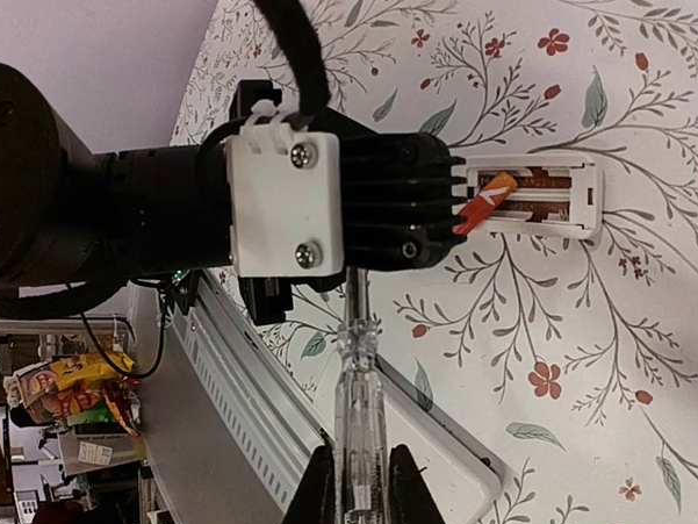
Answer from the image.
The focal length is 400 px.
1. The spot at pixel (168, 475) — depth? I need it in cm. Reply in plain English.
Approximately 55.6 centimetres.
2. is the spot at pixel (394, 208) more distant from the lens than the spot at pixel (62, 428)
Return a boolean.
False
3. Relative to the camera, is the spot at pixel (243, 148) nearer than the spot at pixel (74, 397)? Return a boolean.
True
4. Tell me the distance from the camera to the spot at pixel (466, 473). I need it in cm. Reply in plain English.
It's roughly 17.2 centimetres from the lens.
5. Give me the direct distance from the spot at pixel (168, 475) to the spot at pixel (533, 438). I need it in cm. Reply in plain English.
Around 61.8 centimetres, point to point.
